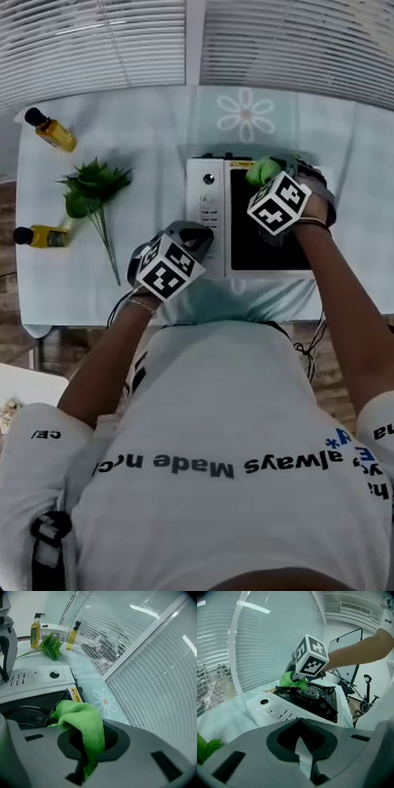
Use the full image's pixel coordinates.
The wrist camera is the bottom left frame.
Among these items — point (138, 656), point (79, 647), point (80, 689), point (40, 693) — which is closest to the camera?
point (40, 693)

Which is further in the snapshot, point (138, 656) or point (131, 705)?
point (131, 705)

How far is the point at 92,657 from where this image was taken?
42.3 centimetres

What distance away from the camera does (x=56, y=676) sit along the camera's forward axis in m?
0.116

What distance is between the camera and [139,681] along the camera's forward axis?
255 mm

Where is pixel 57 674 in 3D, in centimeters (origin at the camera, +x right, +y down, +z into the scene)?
(-10.0, -3.7, 12.1)

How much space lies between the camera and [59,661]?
9.74 inches

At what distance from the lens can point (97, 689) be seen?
290 mm

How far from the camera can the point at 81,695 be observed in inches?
5.37

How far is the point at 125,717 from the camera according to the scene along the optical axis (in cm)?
29.9

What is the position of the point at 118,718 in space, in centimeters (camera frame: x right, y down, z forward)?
(10.0, 14.3, 26.8)

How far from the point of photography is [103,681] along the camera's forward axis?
36.1 centimetres

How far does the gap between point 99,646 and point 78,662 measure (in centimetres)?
19.9

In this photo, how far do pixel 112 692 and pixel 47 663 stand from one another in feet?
1.295

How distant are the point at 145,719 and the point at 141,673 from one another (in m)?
0.241

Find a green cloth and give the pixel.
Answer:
(83,723)

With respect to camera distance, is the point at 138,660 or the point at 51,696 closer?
the point at 51,696

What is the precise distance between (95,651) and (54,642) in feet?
0.936
